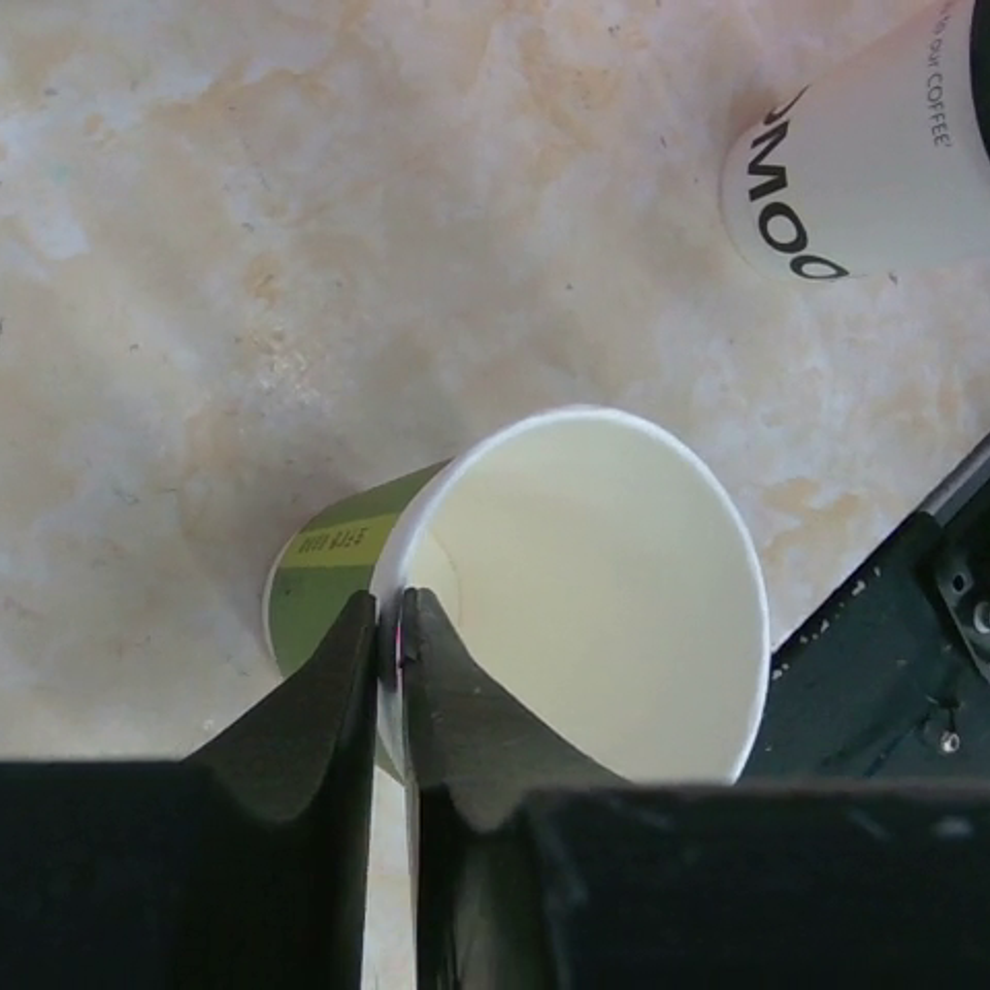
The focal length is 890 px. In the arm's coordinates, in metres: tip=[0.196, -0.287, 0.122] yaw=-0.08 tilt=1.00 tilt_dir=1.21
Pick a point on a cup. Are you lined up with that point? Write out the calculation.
Cup: at (572, 537)
Spot straight below the gripper: (233, 589)
Gap right in the image ≈ 0.061 m
Gap up in the image ≈ 0.014 m
Image right, in the arm's axes = (cos(yaw), sin(yaw)) = (cos(-0.08), sin(-0.08)) = (0.997, -0.080)
Image up, in the arm's axes = (-sin(yaw), cos(yaw)) = (0.080, 0.997)
Move = gap right × image right + gap up × image up = 0.061 × (0.997, -0.080) + 0.014 × (0.080, 0.997) = (0.062, 0.009) m
Target = tip + move = (0.196, -0.287) + (0.062, 0.009) = (0.258, -0.278) m
Distance to move = √(0.062² + 0.009²) = 0.063 m
Lined up (within 0.02 m)? 0.063 ≥ 0.02, so no
